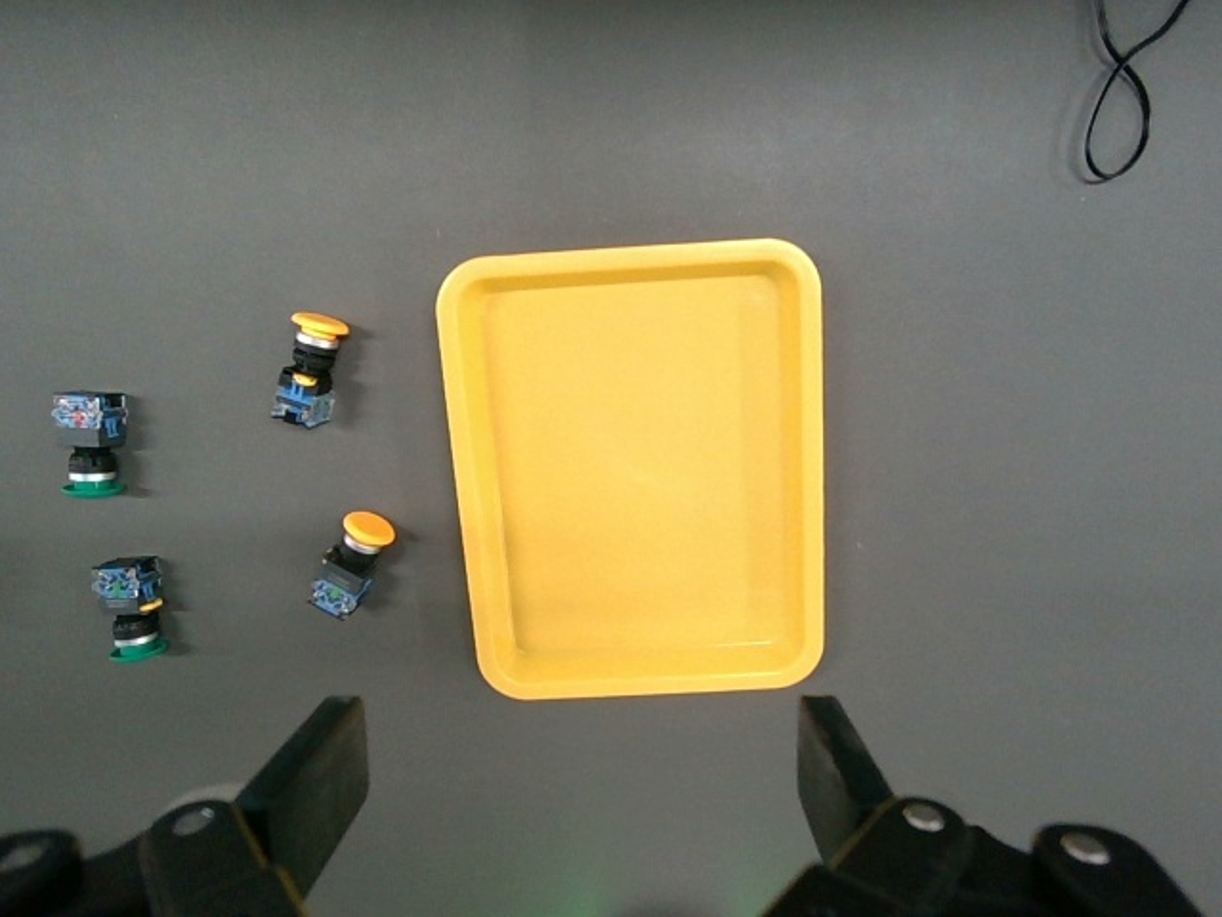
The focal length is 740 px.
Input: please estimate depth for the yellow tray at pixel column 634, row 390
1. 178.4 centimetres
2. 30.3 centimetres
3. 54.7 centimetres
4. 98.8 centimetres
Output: 3.
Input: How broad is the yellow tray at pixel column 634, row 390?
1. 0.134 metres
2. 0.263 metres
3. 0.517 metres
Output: 2.
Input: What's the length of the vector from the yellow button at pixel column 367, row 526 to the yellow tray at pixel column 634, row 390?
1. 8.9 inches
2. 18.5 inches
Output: 1.
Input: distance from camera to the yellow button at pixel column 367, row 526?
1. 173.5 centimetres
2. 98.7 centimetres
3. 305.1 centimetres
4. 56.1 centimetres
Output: 4.
